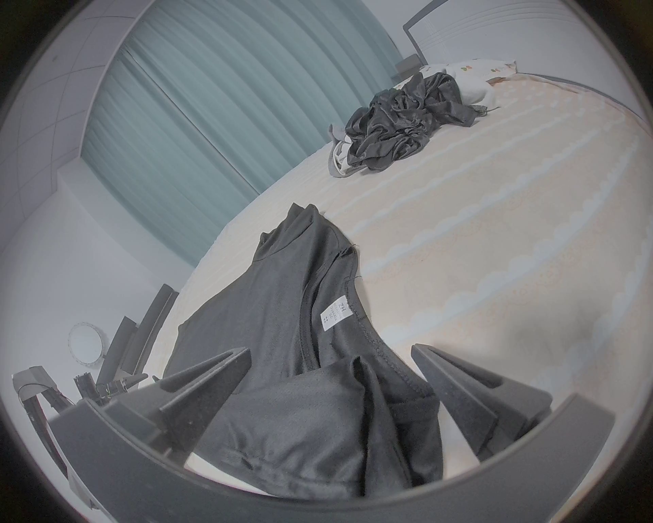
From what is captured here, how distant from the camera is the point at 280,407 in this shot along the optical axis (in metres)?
0.115

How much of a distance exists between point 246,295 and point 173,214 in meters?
2.206

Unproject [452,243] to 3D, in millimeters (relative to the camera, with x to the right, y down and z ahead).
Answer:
(115, -17, 139)

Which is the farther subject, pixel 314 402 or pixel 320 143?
pixel 320 143

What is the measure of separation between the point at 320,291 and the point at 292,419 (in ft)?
0.421

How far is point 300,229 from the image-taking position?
31.6 cm

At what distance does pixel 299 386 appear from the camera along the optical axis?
0.122 m

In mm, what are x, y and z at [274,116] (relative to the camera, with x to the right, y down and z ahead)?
(-416, -1165, 1141)

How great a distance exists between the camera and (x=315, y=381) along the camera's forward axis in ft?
0.387

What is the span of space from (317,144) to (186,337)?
1545 millimetres

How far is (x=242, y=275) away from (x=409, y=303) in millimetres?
353

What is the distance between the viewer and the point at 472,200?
148 millimetres

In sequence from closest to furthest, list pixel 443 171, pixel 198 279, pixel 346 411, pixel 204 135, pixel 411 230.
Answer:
pixel 346 411 → pixel 411 230 → pixel 443 171 → pixel 198 279 → pixel 204 135

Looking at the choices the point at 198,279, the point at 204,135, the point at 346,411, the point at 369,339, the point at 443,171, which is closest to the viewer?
the point at 346,411

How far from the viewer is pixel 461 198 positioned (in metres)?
0.160

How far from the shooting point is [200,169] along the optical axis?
4.452 feet

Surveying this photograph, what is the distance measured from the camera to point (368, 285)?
0.170 metres

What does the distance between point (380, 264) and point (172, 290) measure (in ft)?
8.829

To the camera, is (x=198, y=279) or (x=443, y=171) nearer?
(x=443, y=171)

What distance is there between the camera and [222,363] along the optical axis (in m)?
0.066

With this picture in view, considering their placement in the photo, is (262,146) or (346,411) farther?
(262,146)

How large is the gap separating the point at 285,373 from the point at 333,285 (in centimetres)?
10.2

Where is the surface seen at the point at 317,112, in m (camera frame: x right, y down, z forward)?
(-0.072, -1.182, 1.144)
